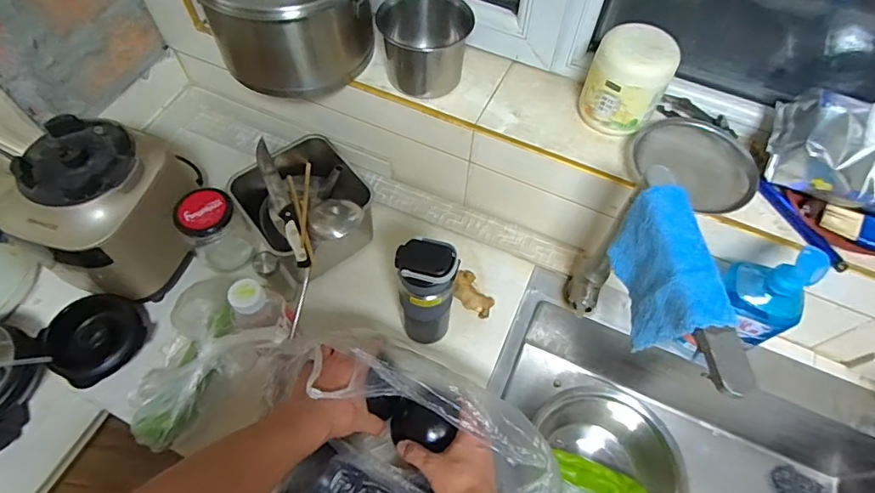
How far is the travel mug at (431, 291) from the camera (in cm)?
67.4
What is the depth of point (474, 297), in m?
0.77
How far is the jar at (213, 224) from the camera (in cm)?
76.9
